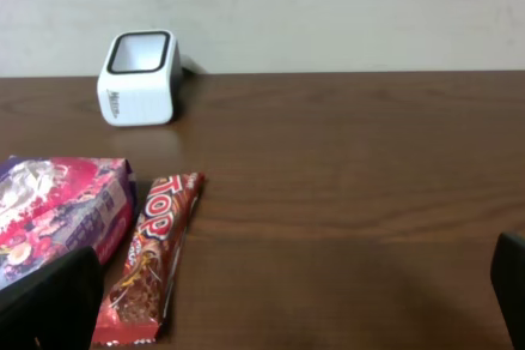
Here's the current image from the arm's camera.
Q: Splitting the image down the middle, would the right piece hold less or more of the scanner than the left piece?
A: less
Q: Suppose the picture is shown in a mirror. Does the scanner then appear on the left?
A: no
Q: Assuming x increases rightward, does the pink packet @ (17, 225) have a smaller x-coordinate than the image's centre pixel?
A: yes
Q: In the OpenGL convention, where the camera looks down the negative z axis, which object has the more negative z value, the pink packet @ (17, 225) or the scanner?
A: the scanner
